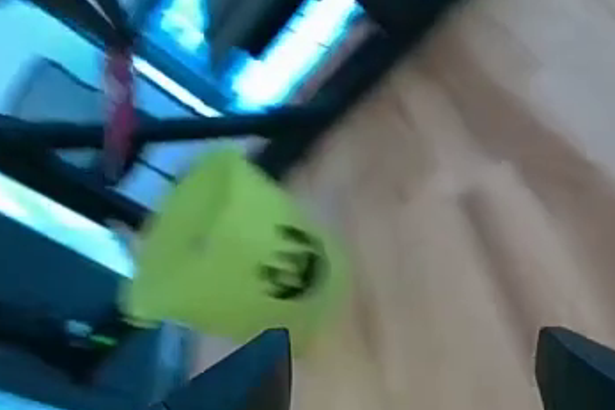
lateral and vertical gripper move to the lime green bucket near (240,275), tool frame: 10 centimetres left, then 10 centimetres down
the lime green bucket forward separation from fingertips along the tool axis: 27 centimetres
